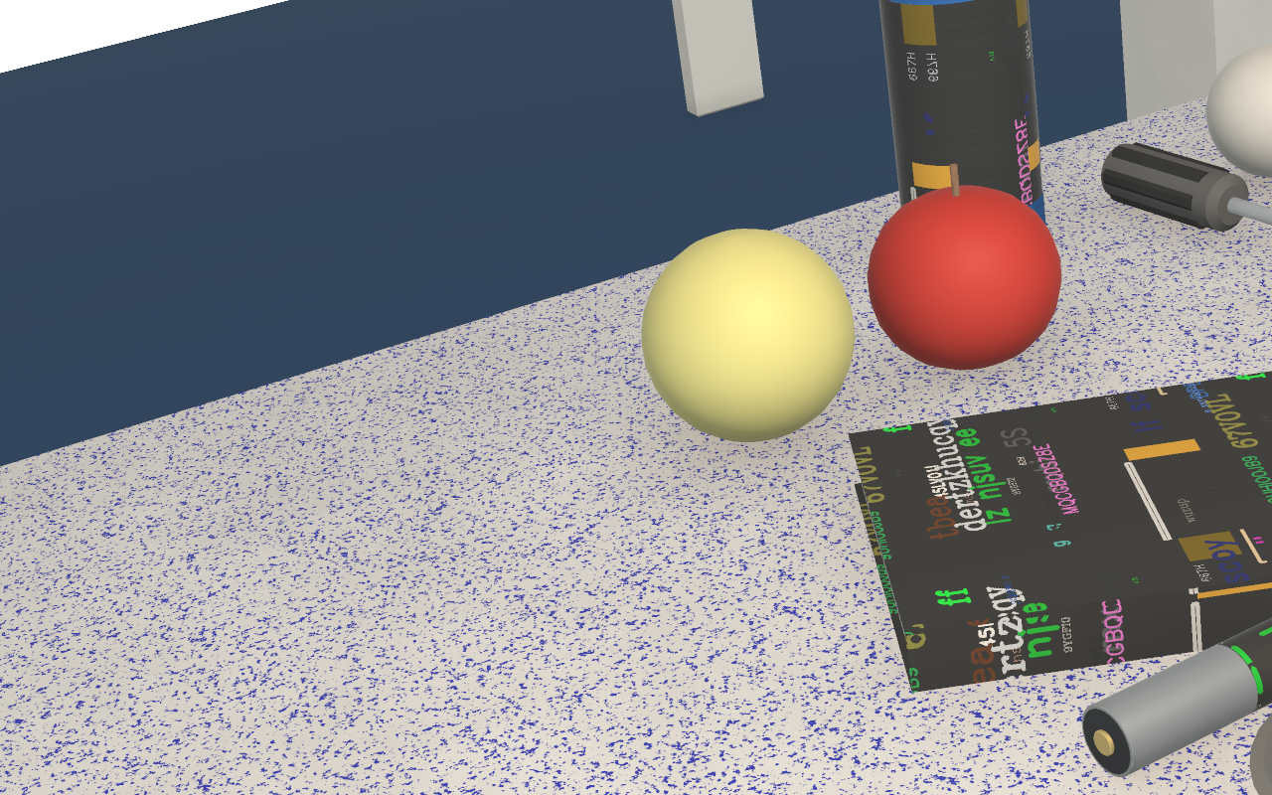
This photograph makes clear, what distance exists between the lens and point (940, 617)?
24.15 inches

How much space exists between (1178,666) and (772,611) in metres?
0.127

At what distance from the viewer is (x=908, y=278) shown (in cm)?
76.2

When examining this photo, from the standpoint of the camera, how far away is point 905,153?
873mm

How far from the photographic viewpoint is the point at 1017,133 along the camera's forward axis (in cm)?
86.1

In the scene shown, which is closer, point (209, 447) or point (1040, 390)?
point (1040, 390)

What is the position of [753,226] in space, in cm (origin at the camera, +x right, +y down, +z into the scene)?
(17.3, -25.2, 354.9)

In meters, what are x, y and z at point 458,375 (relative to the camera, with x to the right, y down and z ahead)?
(-0.062, -0.008, 0.846)

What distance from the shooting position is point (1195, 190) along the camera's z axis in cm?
85.8

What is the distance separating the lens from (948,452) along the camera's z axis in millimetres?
697

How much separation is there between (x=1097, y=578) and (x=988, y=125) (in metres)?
0.275

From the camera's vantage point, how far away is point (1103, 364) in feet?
2.554

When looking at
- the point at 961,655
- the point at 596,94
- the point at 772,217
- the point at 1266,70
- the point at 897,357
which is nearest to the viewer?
the point at 961,655

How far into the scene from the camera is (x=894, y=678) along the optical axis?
62.4 cm

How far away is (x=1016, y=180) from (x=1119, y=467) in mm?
216

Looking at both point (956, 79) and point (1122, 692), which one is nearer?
point (1122, 692)

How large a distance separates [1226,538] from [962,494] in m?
0.077

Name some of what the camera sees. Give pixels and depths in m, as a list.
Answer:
- screwdriver [1179, 188]: 0.865 m
- battery [1182, 703]: 0.567 m
